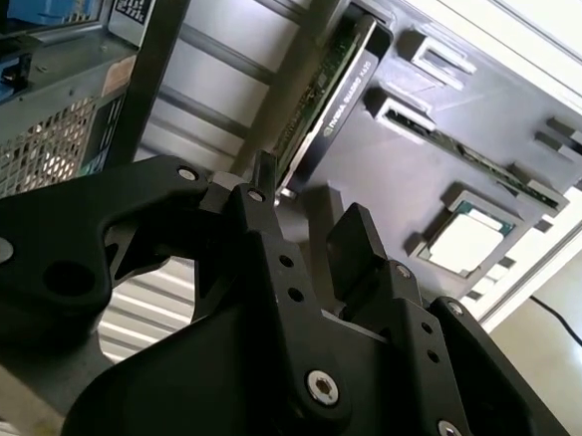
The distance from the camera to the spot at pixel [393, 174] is 268 millimeters.
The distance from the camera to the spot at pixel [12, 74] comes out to 103 millimeters.
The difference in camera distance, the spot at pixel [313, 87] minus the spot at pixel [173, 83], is -45 millimeters.
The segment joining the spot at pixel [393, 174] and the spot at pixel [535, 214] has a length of 113 millimeters.
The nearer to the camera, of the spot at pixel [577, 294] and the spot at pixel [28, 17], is the spot at pixel [28, 17].
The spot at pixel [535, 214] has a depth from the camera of 283 millimeters.
